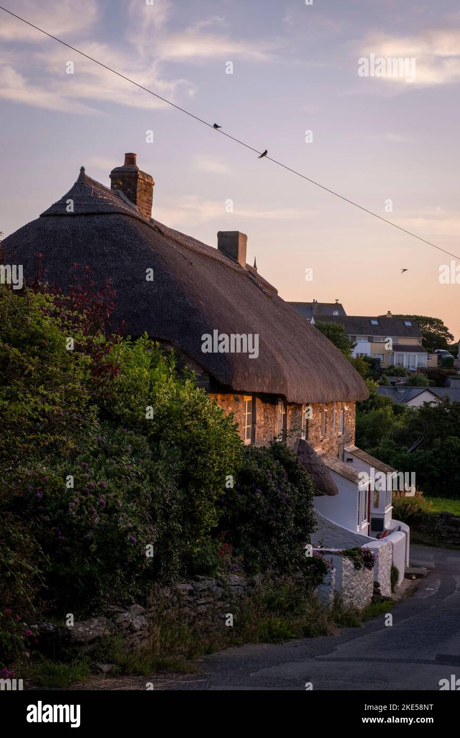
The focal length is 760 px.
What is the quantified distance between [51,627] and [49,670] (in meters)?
0.56

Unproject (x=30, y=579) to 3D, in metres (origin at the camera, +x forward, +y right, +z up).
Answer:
(7.25, -1.91, -2.02)

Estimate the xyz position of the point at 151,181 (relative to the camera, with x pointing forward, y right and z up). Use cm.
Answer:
(1902, -197, 471)

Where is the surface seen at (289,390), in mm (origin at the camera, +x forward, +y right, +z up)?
(16391, 1293, -465)

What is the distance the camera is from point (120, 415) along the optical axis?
10445 millimetres

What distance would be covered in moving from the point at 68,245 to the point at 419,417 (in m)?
27.2

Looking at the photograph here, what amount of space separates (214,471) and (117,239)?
627cm

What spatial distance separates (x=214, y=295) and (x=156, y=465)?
6.51 meters

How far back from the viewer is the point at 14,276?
29.4ft

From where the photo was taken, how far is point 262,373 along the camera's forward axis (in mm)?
14523

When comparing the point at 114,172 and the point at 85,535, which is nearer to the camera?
the point at 85,535

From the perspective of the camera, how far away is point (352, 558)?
14602 millimetres

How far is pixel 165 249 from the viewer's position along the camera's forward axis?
51.6 feet

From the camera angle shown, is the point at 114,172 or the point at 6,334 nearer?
the point at 6,334

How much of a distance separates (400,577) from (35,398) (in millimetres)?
16917

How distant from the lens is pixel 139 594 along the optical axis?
8797 mm

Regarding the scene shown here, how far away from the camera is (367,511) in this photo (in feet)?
77.3

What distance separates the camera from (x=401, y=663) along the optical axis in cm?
887

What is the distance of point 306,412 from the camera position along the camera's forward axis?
20156 millimetres

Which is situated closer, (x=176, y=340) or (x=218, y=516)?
(x=218, y=516)

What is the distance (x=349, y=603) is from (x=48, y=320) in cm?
895
